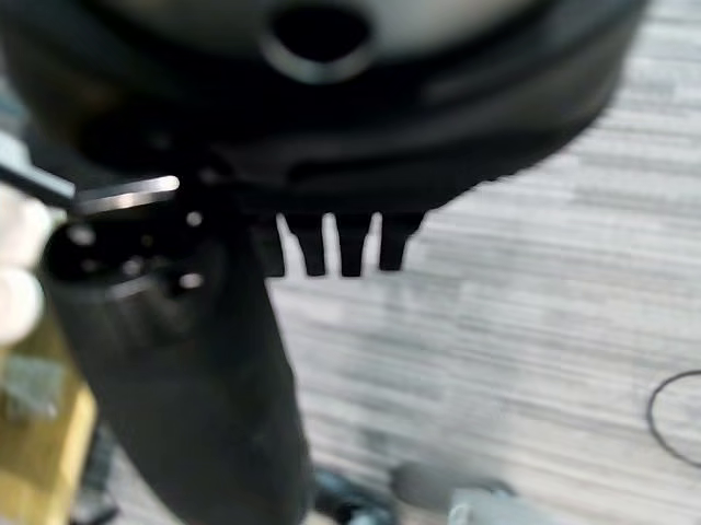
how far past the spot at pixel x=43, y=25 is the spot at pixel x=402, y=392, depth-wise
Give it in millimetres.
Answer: 516
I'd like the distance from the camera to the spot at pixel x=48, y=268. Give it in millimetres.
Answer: 54
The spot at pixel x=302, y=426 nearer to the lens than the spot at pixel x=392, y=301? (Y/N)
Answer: Y
